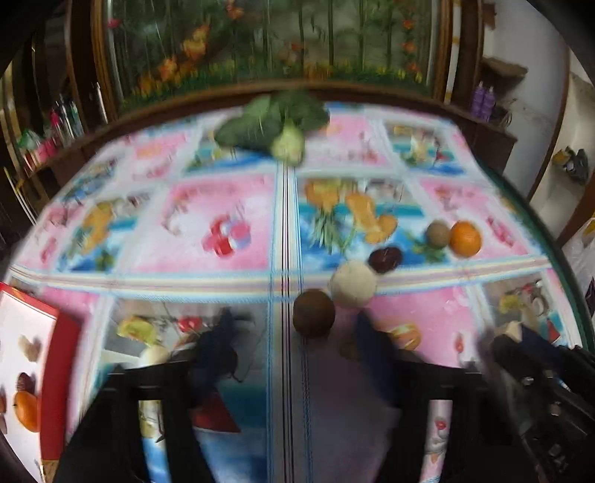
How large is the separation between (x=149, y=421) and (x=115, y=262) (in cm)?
13.8

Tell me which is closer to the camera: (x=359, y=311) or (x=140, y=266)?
(x=359, y=311)

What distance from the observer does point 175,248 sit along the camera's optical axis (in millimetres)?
168

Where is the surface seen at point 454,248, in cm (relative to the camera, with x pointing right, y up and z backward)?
(13.0, 0.3, -15.5)

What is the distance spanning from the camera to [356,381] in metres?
0.104

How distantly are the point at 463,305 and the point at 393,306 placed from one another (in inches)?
2.30

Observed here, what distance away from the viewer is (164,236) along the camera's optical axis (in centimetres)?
17.7

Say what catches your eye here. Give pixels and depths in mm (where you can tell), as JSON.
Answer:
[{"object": "red-rimmed white tray", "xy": [61, 375]}, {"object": "brown round fruit", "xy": [313, 313], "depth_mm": 111}, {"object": "beige ball", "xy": [352, 283], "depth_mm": 127}]

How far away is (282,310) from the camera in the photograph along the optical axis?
0.133 meters

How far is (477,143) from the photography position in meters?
0.815

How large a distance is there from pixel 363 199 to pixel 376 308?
113 millimetres

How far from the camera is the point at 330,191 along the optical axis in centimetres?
21.4

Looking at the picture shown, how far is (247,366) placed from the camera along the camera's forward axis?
11.0cm

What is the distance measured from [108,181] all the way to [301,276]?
344 millimetres

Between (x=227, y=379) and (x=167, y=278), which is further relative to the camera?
(x=167, y=278)

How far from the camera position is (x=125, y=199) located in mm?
224

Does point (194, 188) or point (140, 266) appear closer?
point (140, 266)

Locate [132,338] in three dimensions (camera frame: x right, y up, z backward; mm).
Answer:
(-107, -58, -116)
